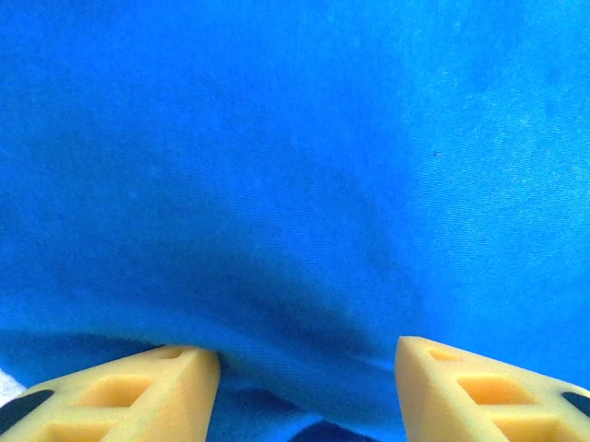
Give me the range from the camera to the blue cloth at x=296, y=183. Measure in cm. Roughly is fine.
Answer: Estimated at 9cm.
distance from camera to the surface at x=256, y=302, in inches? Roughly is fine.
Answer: Close to 4in.
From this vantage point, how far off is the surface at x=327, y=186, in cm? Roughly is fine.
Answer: It's 9cm away.
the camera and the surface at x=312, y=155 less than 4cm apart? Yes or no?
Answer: No
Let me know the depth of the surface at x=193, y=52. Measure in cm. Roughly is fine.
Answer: Approximately 8cm.
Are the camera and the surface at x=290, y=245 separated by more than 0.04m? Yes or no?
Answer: Yes
